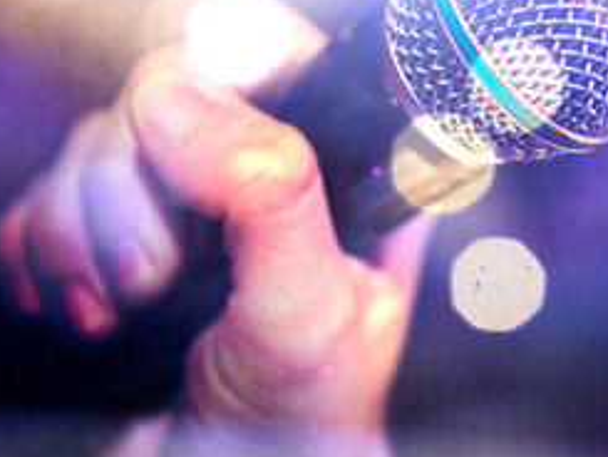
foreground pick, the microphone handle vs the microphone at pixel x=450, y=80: the microphone
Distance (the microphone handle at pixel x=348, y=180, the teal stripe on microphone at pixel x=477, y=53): 4.6 cm
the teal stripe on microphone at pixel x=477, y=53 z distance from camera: 14.1 cm
